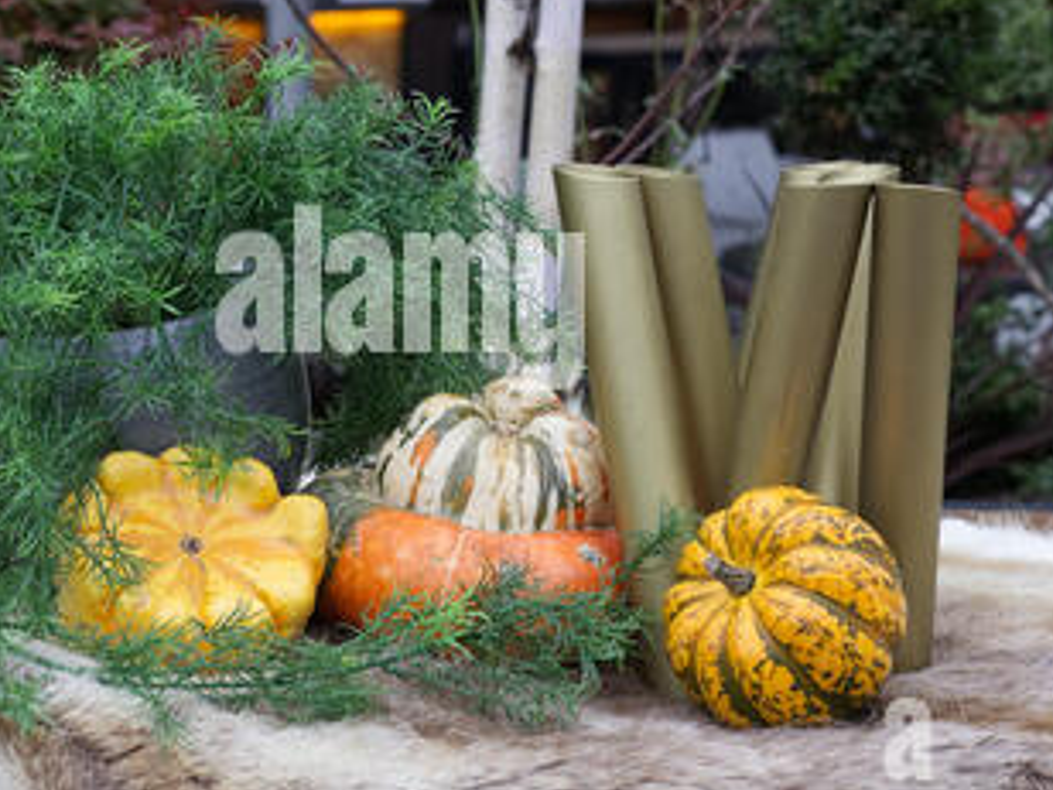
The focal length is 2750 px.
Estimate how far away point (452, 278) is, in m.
1.343
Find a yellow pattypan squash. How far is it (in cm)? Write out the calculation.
Pixel: (196, 548)
Endpoints: (66, 572), (323, 548)
Span in the image = √((323 - 66)² + (572 - 548)²) = 258 px
True span ≈ 11.9 cm
Depth = focal length × true span / span in the image = 2750 × 11.9 / 258 = 126.8 cm
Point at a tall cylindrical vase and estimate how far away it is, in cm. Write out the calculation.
Pixel: (630, 377)
Endpoints: (603, 172), (678, 692)
Span in the image = √((678 - 603)² + (692 - 172)²) = 525 px
True span ≈ 24.8 cm
Depth = focal length × true span / span in the image = 2750 × 24.8 / 525 = 129.9 cm
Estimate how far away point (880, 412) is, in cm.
129.5
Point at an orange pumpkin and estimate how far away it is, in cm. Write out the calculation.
Pixel: (442, 555)
Endpoints: (333, 548), (620, 559)
Span in the image = √((620 - 333)² + (559 - 548)²) = 287 px
True span ≈ 13.5 cm
Depth = focal length × true span / span in the image = 2750 × 13.5 / 287 = 129.4 cm
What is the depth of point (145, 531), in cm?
125.8
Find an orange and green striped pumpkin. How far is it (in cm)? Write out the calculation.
Pixel: (784, 610)
Endpoints: (695, 699), (870, 528)
Span in the image = √((870 - 695)² + (699 - 528)²) = 245 px
True span ≈ 10.8 cm
Depth = focal length × true span / span in the image = 2750 × 10.8 / 245 = 121.2 cm
